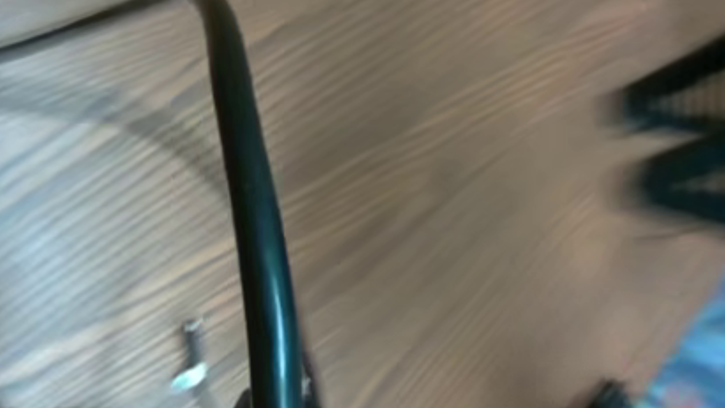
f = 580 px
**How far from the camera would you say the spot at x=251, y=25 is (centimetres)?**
41.9

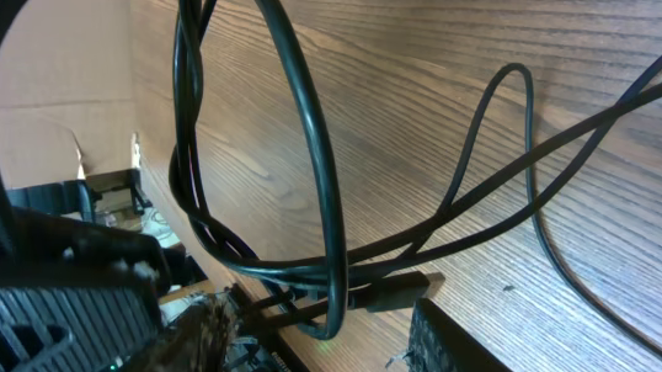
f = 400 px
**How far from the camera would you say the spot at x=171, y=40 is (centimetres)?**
56.4

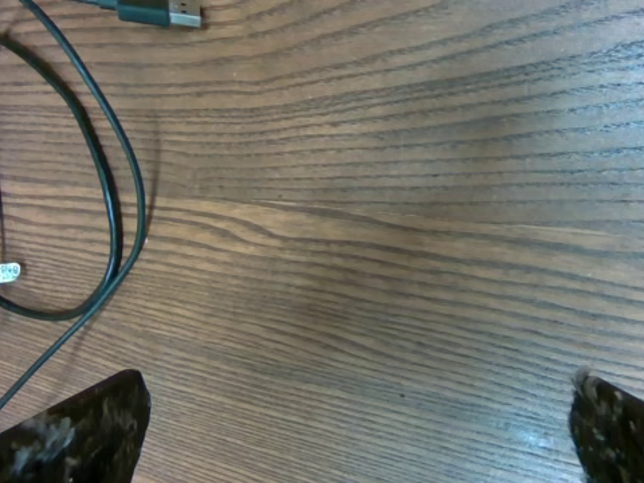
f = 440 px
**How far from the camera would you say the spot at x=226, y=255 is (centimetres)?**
20.6

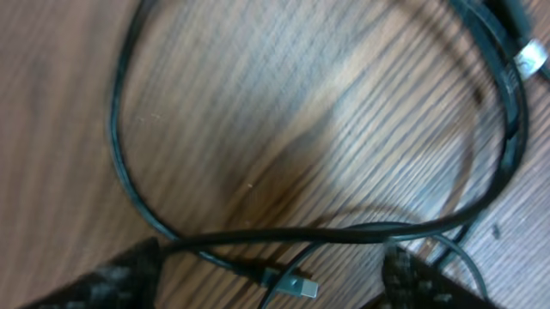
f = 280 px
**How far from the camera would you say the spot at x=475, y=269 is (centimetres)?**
13.9

